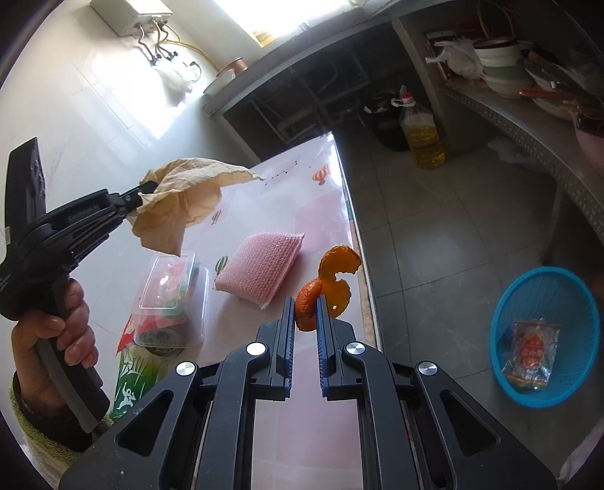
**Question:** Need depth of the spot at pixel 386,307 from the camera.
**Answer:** 25.2 inches

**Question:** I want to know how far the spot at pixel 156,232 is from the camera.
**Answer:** 6.8 inches

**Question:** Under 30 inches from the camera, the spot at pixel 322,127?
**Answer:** Nope

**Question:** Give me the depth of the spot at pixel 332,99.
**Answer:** 45.4 inches

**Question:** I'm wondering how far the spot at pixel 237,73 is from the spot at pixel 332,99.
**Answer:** 22.9 inches

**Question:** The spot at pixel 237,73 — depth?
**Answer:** 39.3 inches

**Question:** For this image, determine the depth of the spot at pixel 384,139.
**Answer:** 41.2 inches

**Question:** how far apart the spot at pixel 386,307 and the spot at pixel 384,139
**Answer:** 33.4 inches

